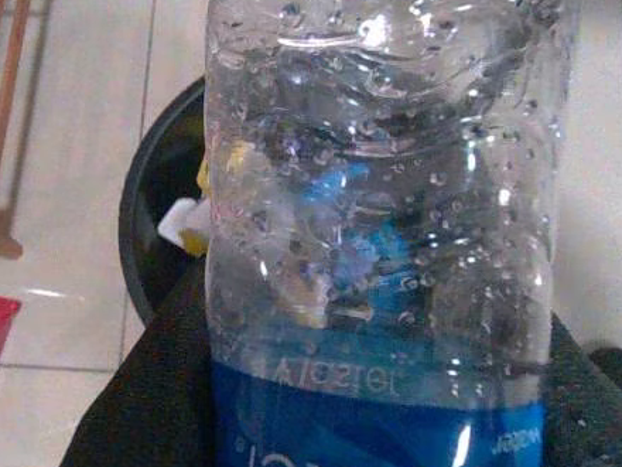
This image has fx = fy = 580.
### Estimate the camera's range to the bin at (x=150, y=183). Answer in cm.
Close to 40.2cm.

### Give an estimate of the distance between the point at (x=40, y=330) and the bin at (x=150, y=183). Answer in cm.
I get 30.1cm.

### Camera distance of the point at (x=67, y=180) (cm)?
Close to 63.9cm.

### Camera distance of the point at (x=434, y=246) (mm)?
Looks like 65mm.

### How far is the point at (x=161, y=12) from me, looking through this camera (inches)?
It's 26.3in away.

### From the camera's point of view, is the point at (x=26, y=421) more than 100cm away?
No

